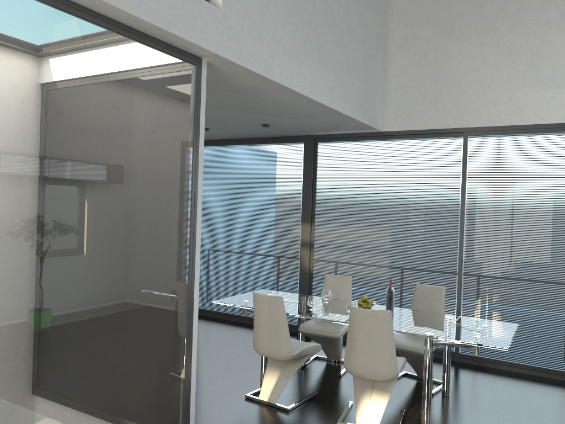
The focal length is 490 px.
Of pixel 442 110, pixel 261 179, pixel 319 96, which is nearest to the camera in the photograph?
pixel 319 96

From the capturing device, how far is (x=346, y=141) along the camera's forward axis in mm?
6399

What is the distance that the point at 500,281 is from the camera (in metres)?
5.44

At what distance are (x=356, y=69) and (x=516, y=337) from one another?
3.41 metres

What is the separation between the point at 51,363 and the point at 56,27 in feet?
5.41

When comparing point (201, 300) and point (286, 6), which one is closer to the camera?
point (286, 6)

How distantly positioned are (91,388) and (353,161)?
4465 millimetres

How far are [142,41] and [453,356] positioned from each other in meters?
4.80

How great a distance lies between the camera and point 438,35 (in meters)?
5.80

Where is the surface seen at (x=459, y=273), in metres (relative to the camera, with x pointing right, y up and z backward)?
(2.05, -0.70, -5.65)

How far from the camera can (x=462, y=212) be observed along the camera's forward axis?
565 cm

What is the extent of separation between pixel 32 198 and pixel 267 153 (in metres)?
4.83

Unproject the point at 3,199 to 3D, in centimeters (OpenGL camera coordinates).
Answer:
(-125, 6, -219)

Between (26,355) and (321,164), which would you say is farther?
(321,164)

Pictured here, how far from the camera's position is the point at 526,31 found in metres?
5.33

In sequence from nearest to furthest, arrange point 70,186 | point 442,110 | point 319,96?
1. point 70,186
2. point 319,96
3. point 442,110

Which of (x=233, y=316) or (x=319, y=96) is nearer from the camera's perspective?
(x=319, y=96)

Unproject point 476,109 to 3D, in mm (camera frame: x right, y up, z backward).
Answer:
(2216, 1172, -5575)

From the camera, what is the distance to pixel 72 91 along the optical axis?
2.48 meters

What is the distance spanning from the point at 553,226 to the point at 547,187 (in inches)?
16.3

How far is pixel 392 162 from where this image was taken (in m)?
6.09

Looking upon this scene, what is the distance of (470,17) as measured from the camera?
5.62 metres

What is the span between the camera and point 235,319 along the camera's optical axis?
7225 mm
